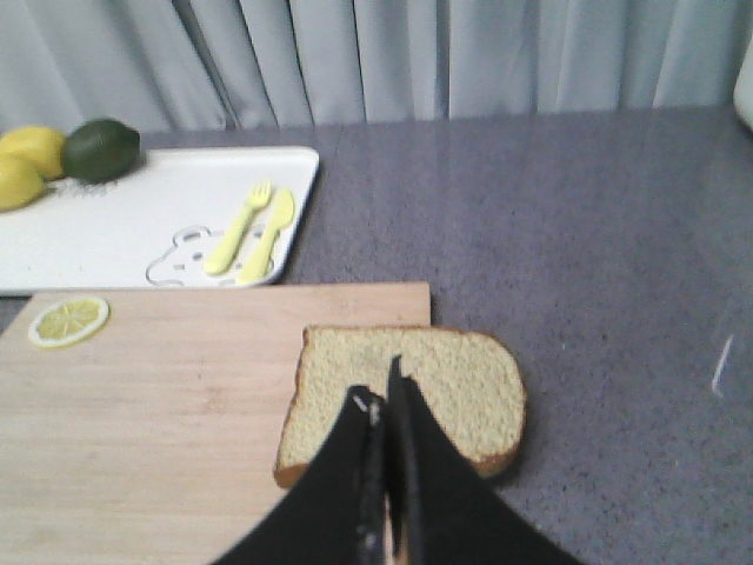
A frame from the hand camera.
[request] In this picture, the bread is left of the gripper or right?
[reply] Right.
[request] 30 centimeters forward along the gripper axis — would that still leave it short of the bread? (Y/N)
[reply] N.
